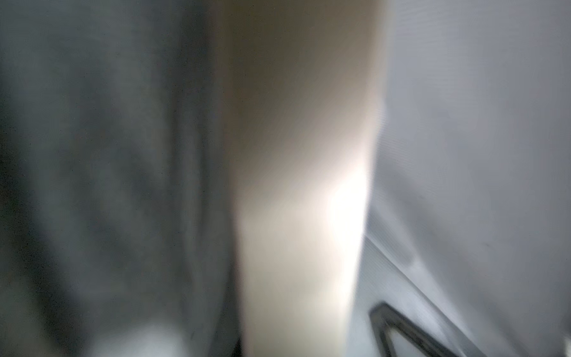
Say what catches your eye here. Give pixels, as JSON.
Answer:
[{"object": "pale strip", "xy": [293, 185]}]

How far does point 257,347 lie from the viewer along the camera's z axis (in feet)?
0.217

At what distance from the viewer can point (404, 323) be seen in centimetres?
14.5

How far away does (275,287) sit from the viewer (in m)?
0.076

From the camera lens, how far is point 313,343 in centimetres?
8.2

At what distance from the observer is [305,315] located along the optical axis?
82mm

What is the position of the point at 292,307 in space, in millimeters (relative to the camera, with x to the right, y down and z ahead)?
(2, 44, 79)

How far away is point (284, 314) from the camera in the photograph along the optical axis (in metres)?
0.076

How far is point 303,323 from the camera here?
7.9 centimetres

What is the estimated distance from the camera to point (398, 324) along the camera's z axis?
145 mm
